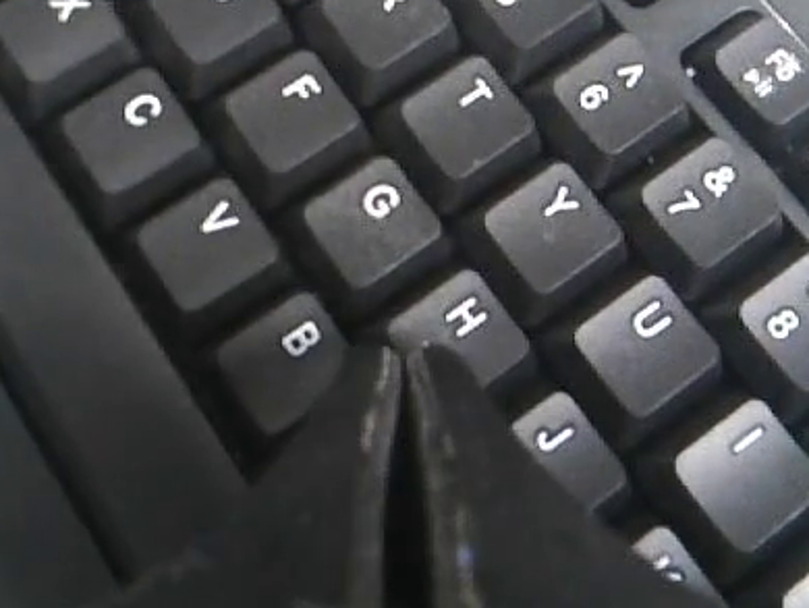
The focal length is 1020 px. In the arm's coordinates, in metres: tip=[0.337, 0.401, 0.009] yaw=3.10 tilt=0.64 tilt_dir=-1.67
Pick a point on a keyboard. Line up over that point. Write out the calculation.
Keyboard: at (179, 65)
Going straight down, the gripper lands at: (400, 477)
Offset right in the image ~ -0.030 m
Offset up in the image ~ 0.054 m
Image right, in the arm's axes = (cos(yaw), sin(yaw)) = (cos(3.10), sin(3.10)) = (-0.999, 0.042)
Image up, in the arm's axes = (-sin(yaw), cos(yaw)) = (-0.042, -0.999)
Move = offset right * image right + offset up * image up = -0.030 * (-0.999, 0.042) + 0.054 * (-0.042, -0.999) = (0.028, -0.055) m
New position = tip + move = (0.337, 0.401) + (0.028, -0.055) = (0.365, 0.346) m
Length of the move = sqrt(0.028**2 + (-0.055)**2) = 0.062 m
Already lined up (within 0.02 m)? 0.062 >= 0.02, so no
